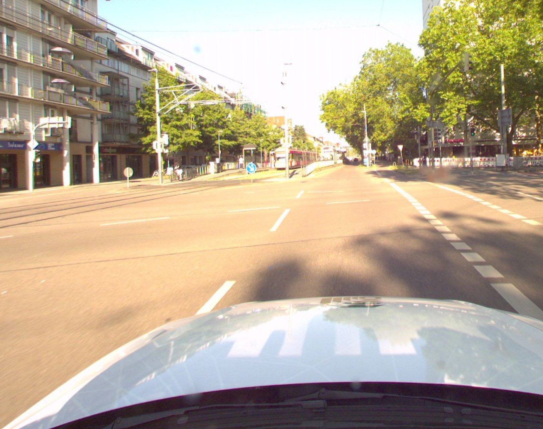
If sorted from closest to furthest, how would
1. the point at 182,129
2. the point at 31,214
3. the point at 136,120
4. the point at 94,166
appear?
the point at 31,214 < the point at 94,166 < the point at 182,129 < the point at 136,120

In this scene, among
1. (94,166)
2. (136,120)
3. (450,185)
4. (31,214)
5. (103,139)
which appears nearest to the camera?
(31,214)

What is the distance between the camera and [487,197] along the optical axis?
10640 mm

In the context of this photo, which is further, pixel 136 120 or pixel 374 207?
pixel 136 120

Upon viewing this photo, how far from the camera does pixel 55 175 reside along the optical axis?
41.6 m

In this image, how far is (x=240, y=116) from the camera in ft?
262

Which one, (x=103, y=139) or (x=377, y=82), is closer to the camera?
(x=103, y=139)

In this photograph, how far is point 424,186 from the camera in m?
15.1

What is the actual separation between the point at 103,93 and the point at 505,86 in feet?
144

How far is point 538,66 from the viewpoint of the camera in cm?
2961

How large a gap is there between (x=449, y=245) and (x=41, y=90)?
37167mm

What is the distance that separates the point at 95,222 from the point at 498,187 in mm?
13333

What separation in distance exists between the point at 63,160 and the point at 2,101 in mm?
11745

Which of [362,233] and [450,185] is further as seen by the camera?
[450,185]

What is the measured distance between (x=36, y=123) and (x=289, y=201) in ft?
98.1

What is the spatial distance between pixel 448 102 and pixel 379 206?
107 feet

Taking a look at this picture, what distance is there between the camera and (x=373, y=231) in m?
7.02

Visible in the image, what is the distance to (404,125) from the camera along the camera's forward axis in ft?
198

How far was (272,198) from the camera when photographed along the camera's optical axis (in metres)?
13.5

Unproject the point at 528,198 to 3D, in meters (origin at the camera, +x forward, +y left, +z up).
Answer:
(10.20, -7.86, 0.38)

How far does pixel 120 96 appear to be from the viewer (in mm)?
49193

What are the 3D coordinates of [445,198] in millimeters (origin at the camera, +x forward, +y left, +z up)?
(11010, -5495, 431)

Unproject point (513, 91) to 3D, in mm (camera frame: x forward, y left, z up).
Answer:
(29247, -21914, 10777)
